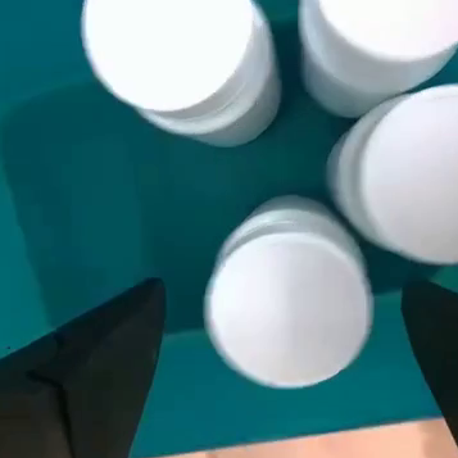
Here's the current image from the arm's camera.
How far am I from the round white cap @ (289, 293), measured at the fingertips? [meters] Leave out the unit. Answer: 0.009
